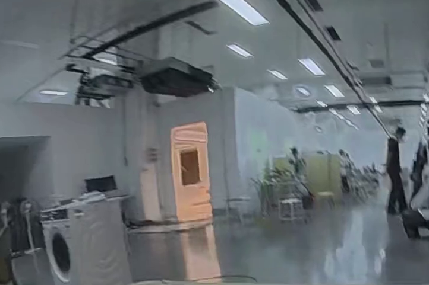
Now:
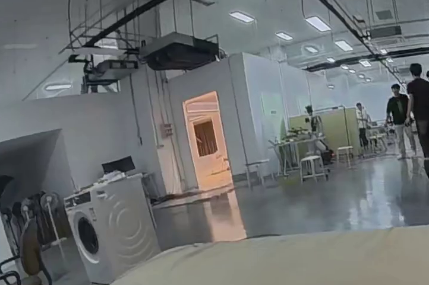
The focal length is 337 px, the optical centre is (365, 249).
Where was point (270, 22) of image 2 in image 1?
[266, 59]
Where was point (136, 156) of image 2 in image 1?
[120, 176]
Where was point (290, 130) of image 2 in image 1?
[274, 170]
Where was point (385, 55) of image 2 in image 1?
[374, 104]
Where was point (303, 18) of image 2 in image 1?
[298, 59]
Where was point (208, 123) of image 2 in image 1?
[194, 153]
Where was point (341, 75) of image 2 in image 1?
[329, 119]
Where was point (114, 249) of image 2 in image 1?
[86, 270]
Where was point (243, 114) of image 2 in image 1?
[229, 148]
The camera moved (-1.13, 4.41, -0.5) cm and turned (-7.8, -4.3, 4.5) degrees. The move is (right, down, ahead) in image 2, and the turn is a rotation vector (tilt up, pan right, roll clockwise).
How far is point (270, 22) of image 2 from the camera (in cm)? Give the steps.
In image 1: (266, 59)
Lens distortion: too large to triangulate
Depth by eye ≈ 661.5 cm
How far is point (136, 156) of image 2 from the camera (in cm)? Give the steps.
In image 1: (120, 176)
Lens distortion: too large to triangulate
Depth by eye ≈ 676.4 cm
